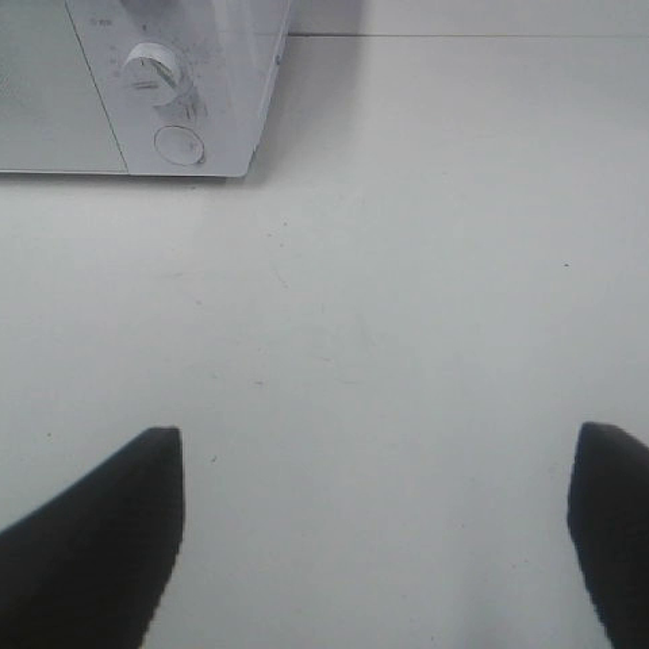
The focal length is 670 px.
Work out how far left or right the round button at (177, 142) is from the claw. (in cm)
13.8 to the left
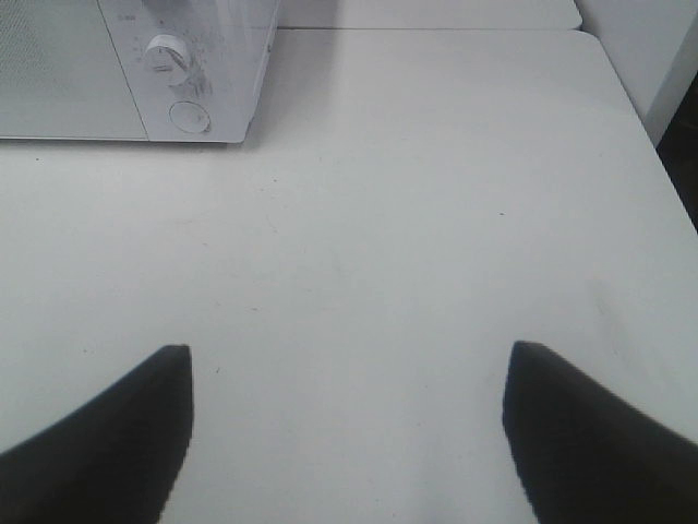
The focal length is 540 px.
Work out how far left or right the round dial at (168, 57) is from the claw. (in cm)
13.6 to the left
